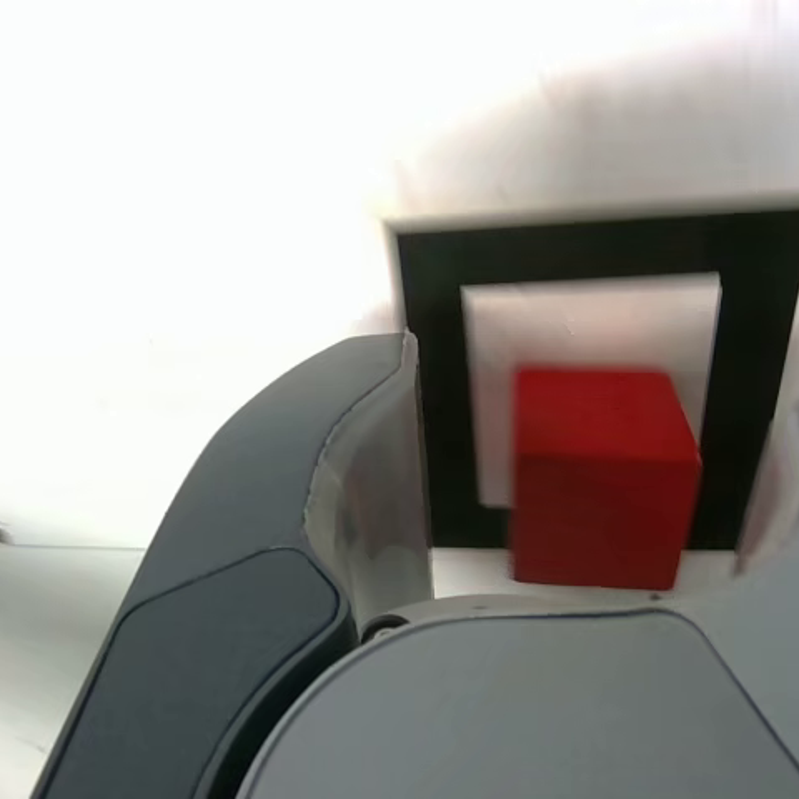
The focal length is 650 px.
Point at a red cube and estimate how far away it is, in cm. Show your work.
Location: (605, 445)
Edge pixels: (513, 474), (698, 482)
Size in the image = sqrt((698 - 513)^2 + (482 - 474)^2) = 185 px
Real size ≈ 3.9 cm
Distance = focal length * real size / size in the image = 650 * 3.9 / 185 = 13.7 cm
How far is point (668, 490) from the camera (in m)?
0.140
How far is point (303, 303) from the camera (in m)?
0.174
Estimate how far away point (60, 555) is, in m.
0.242
